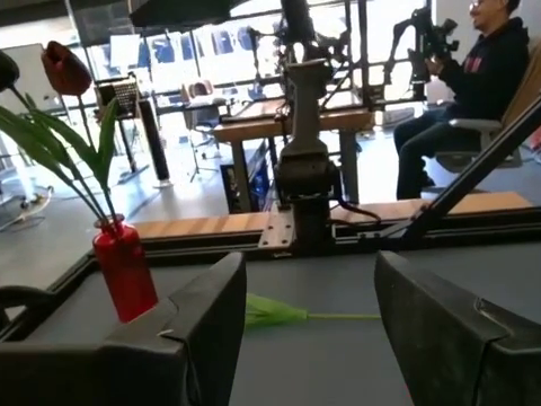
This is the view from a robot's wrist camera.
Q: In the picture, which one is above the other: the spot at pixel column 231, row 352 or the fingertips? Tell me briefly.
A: In the picture, the fingertips are above the spot at pixel column 231, row 352.
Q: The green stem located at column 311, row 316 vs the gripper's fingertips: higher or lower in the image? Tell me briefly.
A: In the image, the green stem located at column 311, row 316 appears lower than the gripper's fingertips.
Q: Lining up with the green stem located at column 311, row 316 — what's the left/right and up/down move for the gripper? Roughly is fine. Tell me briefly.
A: 0.03 m to the right and 0.21 m down, roughly.
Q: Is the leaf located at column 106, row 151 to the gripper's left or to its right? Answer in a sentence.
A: It's left for the leaf located at column 106, row 151.
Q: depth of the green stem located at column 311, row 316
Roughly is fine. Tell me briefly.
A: 0.42 m from the camera.
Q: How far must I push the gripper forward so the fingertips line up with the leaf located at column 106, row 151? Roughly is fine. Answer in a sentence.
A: That'd be 0.31 m.
